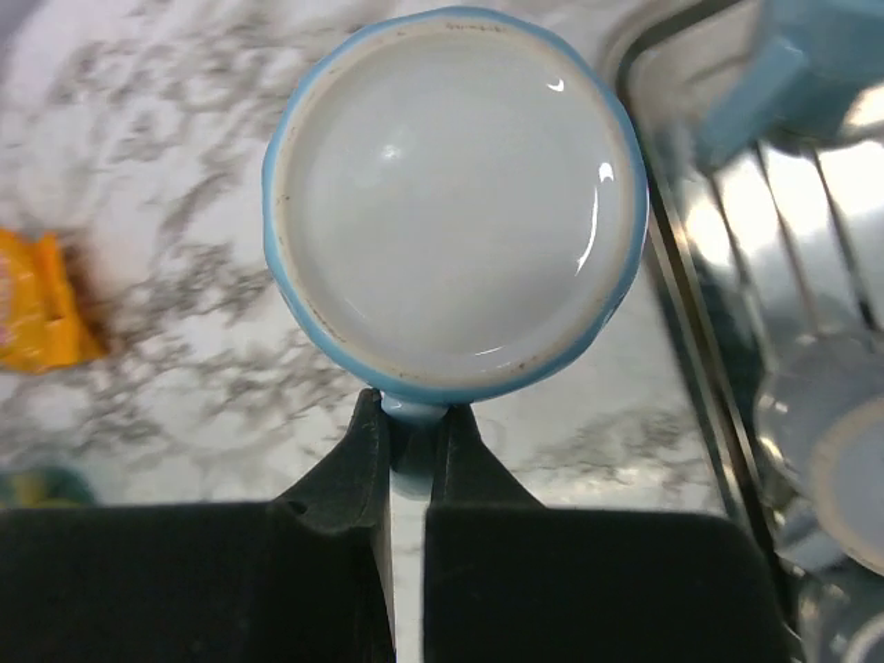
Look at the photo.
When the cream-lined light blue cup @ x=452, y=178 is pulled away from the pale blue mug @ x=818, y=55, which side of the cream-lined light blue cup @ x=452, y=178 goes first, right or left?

left

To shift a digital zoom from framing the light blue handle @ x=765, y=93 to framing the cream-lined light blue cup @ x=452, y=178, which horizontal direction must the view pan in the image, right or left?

left

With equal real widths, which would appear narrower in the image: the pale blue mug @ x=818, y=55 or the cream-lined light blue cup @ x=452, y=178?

the pale blue mug

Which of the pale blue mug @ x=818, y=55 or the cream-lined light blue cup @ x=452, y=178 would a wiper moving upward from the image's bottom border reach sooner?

the cream-lined light blue cup

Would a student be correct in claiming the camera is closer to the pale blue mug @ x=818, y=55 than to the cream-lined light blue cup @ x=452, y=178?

no

